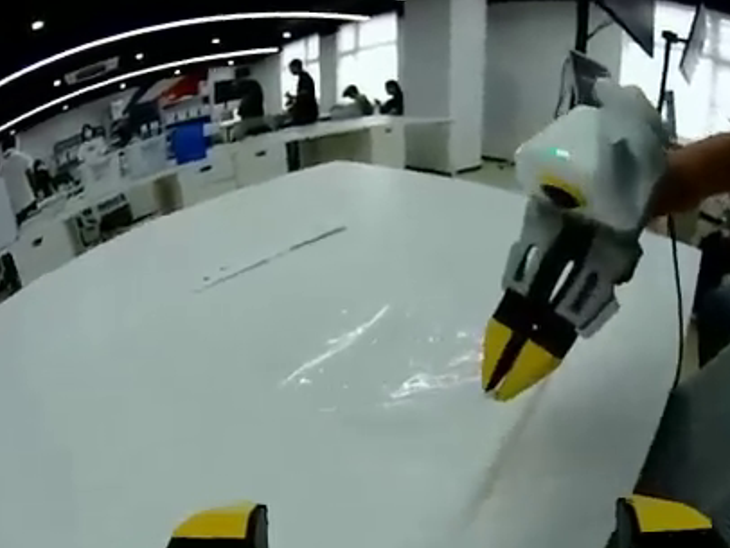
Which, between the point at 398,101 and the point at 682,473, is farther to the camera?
the point at 398,101

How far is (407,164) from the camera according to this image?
4.85 meters

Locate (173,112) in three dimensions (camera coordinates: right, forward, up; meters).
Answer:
(-3.210, 5.291, 2.706)

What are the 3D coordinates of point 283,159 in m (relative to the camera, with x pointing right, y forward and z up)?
(-0.607, 2.638, 0.834)

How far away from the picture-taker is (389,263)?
0.56m

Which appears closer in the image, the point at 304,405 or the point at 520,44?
the point at 304,405

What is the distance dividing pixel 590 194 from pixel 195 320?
46.8 cm

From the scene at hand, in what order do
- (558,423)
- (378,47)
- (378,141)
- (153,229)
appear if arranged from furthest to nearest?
(378,47), (378,141), (153,229), (558,423)

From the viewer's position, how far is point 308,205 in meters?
0.87

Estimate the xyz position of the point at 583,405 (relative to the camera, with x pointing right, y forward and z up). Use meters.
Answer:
(0.187, 0.275, -0.110)

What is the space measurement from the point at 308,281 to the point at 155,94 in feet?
22.41

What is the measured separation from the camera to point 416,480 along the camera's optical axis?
239 millimetres

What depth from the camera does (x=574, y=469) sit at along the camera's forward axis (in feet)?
0.72

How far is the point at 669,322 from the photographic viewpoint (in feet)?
1.19

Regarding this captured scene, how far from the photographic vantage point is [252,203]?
96.6 centimetres

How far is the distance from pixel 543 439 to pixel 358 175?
99.1cm

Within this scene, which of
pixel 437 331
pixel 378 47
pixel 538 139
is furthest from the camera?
pixel 378 47

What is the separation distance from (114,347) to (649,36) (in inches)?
59.08

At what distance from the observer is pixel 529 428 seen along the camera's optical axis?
264 mm

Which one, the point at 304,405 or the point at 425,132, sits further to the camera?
the point at 425,132

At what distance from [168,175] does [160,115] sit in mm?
4140

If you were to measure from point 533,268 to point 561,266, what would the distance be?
0.02m

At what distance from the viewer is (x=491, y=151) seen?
16.729 feet
